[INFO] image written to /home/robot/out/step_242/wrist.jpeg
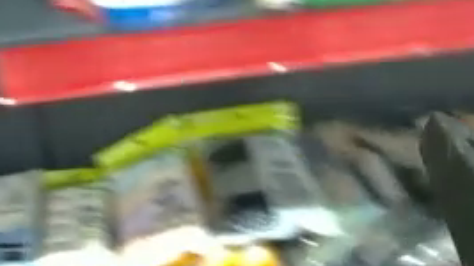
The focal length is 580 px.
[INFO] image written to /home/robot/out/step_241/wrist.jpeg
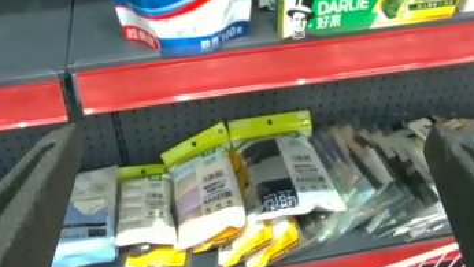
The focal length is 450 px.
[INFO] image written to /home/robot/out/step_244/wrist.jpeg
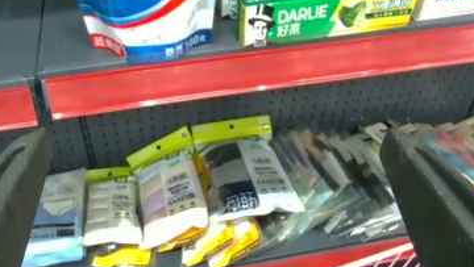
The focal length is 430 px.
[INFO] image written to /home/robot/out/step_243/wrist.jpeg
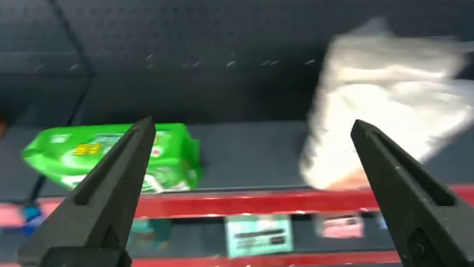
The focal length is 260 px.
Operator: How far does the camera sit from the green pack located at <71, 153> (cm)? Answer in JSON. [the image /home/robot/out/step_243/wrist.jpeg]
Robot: {"value_cm": 31.6}
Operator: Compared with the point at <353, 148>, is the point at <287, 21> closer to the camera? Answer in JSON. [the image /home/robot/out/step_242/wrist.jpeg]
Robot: {"value": true}
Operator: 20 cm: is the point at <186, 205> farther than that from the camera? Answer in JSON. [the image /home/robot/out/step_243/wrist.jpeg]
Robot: {"value": true}
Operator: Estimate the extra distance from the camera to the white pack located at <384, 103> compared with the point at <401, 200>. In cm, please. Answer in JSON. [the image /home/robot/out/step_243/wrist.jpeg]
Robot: {"value_cm": 16.5}
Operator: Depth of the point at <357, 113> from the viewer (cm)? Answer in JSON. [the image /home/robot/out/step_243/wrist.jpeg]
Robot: {"value_cm": 27.1}
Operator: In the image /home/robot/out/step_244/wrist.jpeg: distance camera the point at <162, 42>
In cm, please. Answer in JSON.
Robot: {"value_cm": 41.5}
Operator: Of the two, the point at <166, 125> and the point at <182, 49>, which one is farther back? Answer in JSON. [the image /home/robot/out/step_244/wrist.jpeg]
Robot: {"value": "point at <166, 125>"}
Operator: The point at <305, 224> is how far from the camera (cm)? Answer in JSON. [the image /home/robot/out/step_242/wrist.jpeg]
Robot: {"value_cm": 74.6}
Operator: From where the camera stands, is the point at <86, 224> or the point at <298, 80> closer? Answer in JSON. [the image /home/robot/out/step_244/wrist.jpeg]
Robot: {"value": "point at <298, 80>"}
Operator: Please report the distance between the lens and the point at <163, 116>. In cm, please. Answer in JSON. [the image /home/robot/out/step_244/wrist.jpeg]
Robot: {"value_cm": 86.3}
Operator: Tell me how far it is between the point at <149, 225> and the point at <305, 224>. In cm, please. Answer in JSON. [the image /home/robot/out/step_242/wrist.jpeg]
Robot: {"value_cm": 19.6}
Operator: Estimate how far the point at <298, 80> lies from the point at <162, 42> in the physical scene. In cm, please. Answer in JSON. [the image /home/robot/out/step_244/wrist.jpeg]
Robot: {"value_cm": 14.8}
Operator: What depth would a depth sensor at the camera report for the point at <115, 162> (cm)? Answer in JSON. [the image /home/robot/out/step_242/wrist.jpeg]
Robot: {"value_cm": 85.3}
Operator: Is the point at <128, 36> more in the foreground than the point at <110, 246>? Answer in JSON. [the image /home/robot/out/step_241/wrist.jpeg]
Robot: {"value": true}
